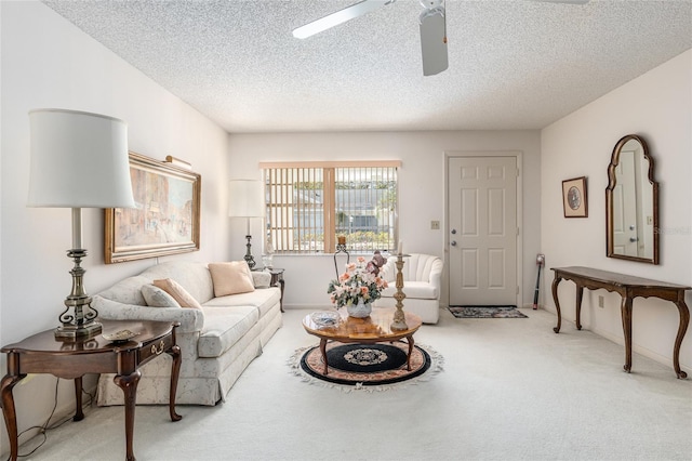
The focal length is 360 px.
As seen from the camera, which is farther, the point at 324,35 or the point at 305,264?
the point at 305,264

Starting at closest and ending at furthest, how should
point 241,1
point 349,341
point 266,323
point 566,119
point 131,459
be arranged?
point 131,459
point 241,1
point 349,341
point 266,323
point 566,119

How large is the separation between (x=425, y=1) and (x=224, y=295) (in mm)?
3054

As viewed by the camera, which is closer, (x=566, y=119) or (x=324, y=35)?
(x=324, y=35)

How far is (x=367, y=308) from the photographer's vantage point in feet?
9.98

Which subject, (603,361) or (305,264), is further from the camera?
(305,264)

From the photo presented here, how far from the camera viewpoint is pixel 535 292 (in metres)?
4.86

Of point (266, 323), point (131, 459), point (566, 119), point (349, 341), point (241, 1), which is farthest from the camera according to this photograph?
point (566, 119)

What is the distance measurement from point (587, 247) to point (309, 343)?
318cm

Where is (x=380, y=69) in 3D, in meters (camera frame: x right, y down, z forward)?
(0.28, -1.34, 2.97)

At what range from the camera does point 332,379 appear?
8.78 ft

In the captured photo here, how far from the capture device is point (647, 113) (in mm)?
3100

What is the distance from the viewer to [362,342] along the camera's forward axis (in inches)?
100

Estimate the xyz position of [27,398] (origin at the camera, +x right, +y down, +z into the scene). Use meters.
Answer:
(-1.76, 0.93, 1.97)

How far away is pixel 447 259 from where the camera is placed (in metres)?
4.97

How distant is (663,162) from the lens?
2947 millimetres

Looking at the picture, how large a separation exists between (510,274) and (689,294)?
2.23m

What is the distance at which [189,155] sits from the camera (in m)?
3.86

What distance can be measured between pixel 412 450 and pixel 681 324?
229 centimetres

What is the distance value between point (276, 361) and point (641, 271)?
3.30 metres

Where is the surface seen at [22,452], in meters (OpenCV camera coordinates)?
(-1.69, 1.16, 1.86)

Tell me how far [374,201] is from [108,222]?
3256 millimetres

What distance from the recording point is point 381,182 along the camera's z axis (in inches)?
198
